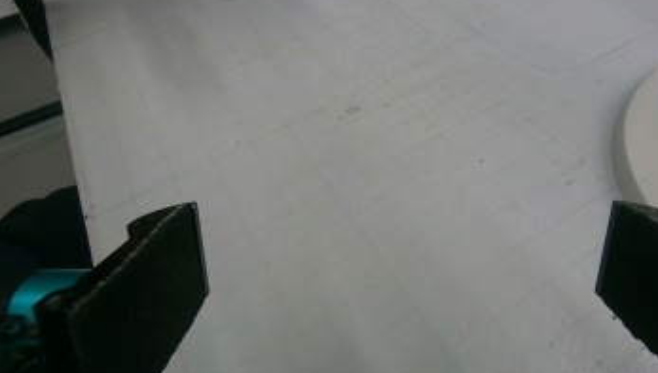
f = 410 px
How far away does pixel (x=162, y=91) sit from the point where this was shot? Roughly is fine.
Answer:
It's roughly 12 inches from the lens.
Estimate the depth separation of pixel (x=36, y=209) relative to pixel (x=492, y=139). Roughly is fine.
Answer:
Something like 6 inches.
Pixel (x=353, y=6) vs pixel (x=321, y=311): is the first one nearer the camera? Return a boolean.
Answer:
false
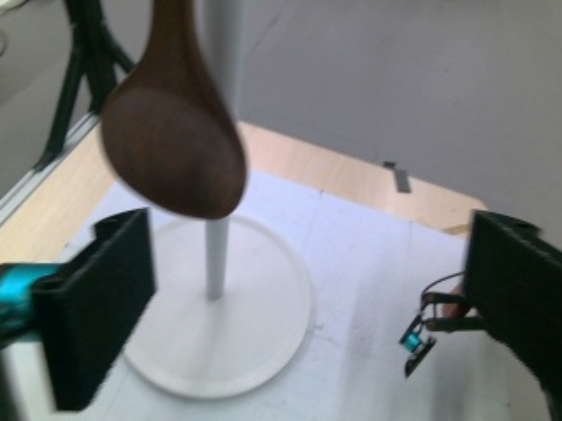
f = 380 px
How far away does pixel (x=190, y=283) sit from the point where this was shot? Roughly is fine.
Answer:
It's roughly 16 inches from the lens.
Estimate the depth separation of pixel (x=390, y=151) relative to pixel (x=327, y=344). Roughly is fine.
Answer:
Something like 42 inches.
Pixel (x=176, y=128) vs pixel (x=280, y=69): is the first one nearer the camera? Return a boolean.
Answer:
true
